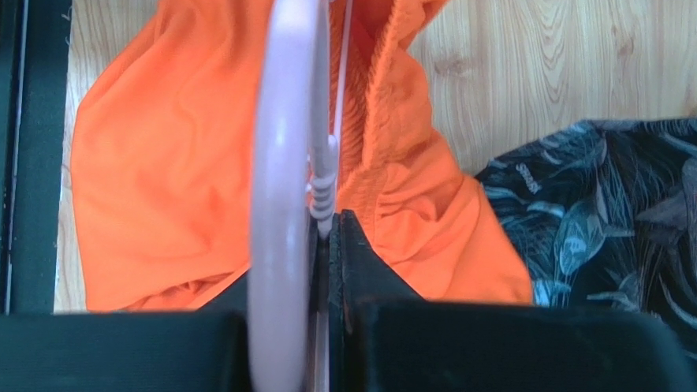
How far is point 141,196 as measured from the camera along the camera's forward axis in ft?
1.00

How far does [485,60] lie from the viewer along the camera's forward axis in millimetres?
421

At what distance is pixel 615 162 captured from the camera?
33.0cm

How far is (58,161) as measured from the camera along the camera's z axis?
321mm

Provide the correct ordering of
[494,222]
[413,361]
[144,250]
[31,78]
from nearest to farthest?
1. [413,361]
2. [144,250]
3. [31,78]
4. [494,222]

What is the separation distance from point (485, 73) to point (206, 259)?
0.886 feet

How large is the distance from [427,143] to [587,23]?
21.6 cm

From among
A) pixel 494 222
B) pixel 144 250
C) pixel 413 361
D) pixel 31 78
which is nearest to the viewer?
pixel 413 361

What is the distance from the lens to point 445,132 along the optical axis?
408mm

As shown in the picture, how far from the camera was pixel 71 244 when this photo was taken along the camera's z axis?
0.32m

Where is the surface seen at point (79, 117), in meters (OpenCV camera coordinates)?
(-0.170, -0.049, 0.309)

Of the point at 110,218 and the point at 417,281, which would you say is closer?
the point at 110,218

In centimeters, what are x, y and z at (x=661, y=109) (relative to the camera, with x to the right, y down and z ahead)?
(28.9, -8.1, 47.9)

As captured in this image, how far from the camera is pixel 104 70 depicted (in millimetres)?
321

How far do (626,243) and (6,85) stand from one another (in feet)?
1.41

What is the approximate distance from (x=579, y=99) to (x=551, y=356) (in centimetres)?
46.7

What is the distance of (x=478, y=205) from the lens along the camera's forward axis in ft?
1.20

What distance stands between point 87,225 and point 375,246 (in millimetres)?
182

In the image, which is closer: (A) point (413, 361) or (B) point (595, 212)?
(A) point (413, 361)

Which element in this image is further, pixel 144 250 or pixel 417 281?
pixel 417 281

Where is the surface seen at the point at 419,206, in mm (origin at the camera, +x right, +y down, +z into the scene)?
(48, 7, 353)

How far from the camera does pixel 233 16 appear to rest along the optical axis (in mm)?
316

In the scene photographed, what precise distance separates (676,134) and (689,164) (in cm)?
2.1
